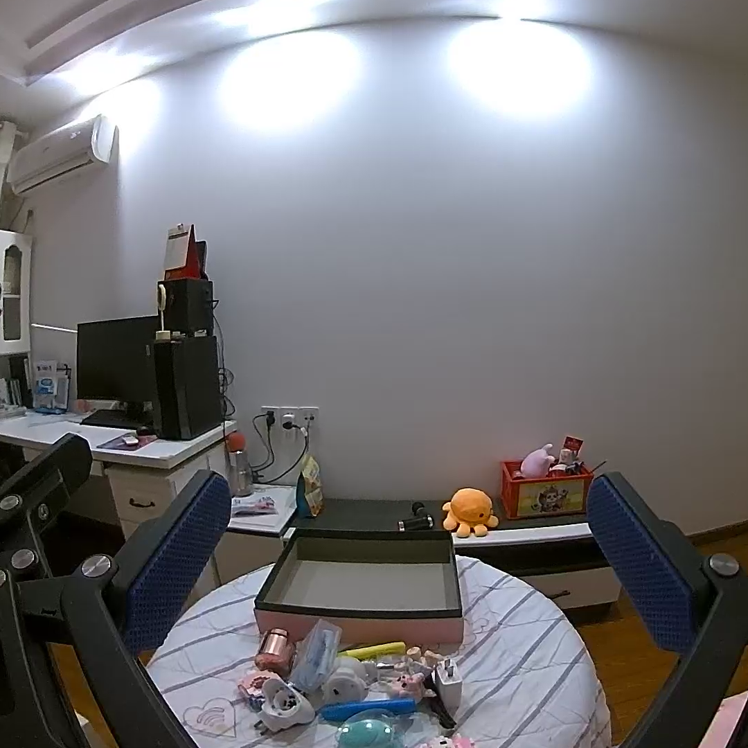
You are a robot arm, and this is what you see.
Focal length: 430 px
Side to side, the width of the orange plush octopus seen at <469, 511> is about 0.175 m.
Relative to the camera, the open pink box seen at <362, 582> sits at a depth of 0.615 m.
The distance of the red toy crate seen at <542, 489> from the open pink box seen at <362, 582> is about 0.991 m.
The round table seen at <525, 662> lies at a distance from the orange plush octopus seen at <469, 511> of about 0.966 m.
